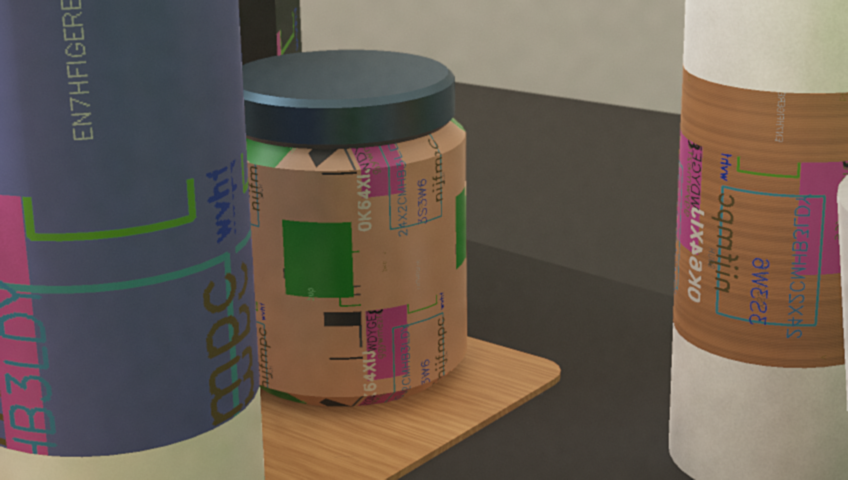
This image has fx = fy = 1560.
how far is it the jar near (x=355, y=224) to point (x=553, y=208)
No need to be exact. approx. 2.5 m
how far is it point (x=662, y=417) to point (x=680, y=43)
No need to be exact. approx. 3.1 m
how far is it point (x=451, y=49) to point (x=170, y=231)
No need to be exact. approx. 3.5 m
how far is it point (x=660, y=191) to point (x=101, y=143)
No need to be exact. approx. 2.7 m
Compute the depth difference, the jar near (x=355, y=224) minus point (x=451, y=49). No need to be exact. approx. -3.4 m
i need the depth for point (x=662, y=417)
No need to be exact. approx. 0.5 m
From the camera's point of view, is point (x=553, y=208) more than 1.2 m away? yep
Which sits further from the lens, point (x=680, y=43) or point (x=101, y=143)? point (x=680, y=43)
